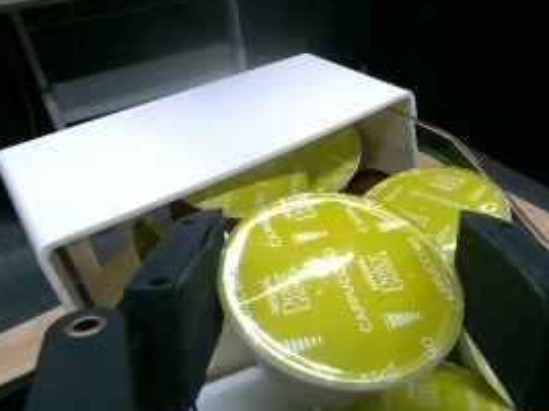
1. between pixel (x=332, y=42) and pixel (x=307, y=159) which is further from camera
pixel (x=332, y=42)
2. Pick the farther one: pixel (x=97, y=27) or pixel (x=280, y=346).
pixel (x=97, y=27)
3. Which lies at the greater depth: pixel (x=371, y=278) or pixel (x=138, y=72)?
pixel (x=138, y=72)
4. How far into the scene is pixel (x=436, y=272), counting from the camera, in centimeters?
8.9 cm
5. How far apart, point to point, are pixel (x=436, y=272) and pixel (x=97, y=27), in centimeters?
184.0 cm
